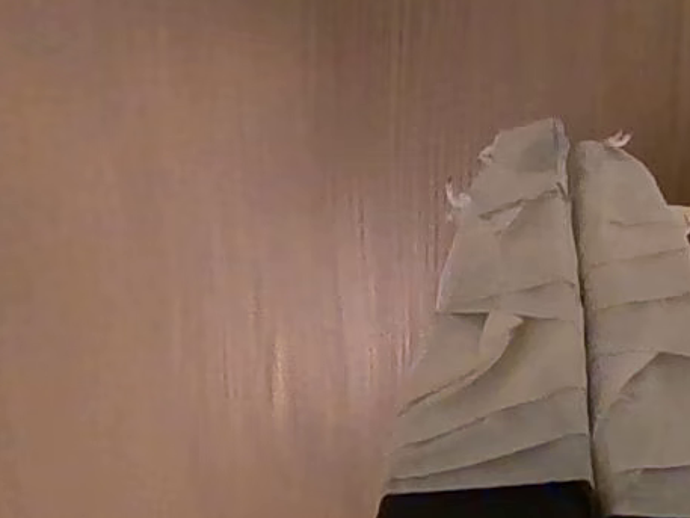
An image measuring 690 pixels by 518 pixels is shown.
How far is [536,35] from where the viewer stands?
689 mm

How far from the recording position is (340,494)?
84.8cm

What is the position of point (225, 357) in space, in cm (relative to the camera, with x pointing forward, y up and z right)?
(77.9, -7.5, -8.9)

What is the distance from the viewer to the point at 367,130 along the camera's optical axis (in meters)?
0.708

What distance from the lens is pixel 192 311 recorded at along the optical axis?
0.758m

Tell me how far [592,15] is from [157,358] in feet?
1.356

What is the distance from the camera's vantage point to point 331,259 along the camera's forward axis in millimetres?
750

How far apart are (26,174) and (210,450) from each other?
26.6 centimetres

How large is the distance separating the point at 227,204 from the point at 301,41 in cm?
13.1

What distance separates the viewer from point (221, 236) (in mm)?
732

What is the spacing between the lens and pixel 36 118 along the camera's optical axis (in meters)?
0.680

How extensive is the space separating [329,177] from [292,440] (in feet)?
0.758

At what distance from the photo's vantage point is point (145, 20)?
2.162 ft

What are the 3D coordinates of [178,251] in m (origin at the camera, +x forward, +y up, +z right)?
(0.735, 0.006, -0.118)

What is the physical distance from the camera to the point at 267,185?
71.9 centimetres

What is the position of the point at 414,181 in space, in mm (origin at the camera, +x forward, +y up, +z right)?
(730, 58, 53)
